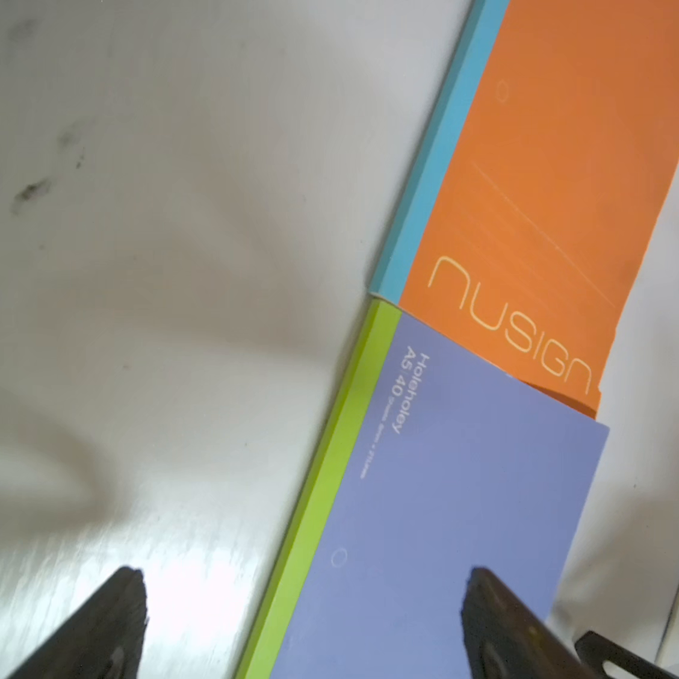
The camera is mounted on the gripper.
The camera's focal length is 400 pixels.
planar end effector move to the orange notebook located at (569, 96) (inches; count right and down as positive) = 4.3, -4.1
the purple cover located at (465, 492) sideways correction (inches; use signs: + is right) = 2.7
the green cover located at (333, 455) lateral position vs fingertips (inches; positive means right) = 0.4
end effector approach offset of the orange notebook located at (569, 96) (inches) = 5.2
tool tip to the green cover located at (333, 455) along axis (inches) = 1.8
